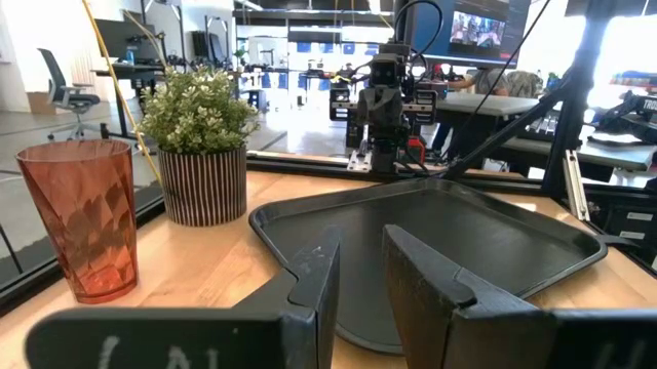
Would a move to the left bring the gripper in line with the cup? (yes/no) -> Yes
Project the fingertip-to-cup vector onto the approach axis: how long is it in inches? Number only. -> 7.3
